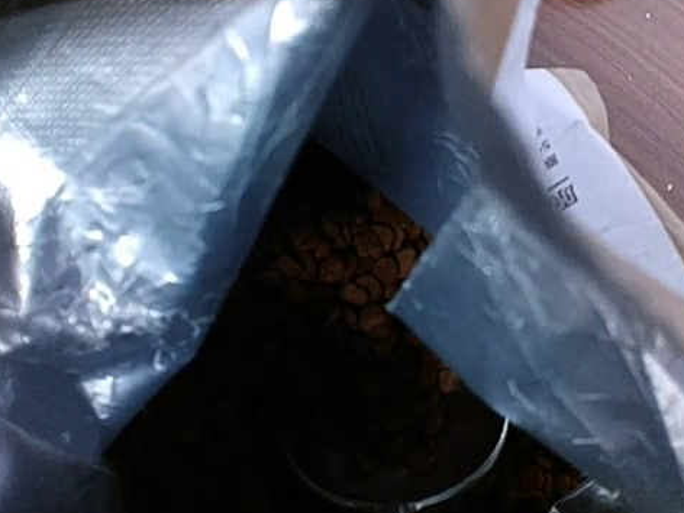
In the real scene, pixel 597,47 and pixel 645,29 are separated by 2.4 inches, point to point.
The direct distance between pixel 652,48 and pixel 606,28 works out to 1.7 inches.
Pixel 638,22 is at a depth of 13.5 inches.
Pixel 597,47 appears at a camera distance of 13.4 inches.
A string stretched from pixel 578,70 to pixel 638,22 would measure 3.8 inches.
